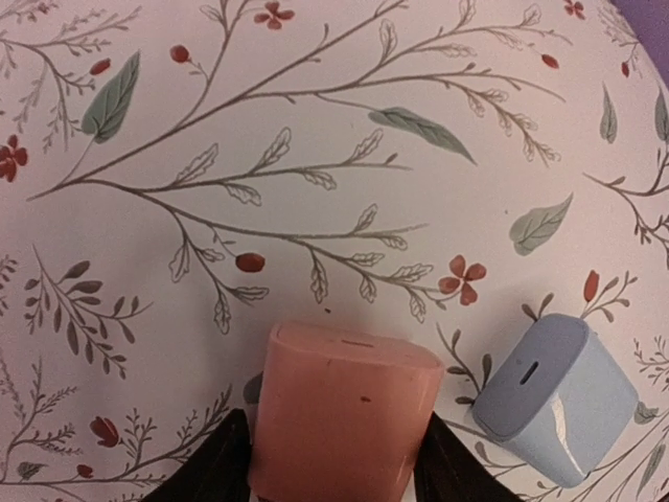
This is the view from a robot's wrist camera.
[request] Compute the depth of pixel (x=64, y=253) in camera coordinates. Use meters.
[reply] That's 0.094 meters.
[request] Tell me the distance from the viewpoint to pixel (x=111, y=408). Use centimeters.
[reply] Close to 9.4 centimeters.
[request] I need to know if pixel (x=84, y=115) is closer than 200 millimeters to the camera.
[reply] yep
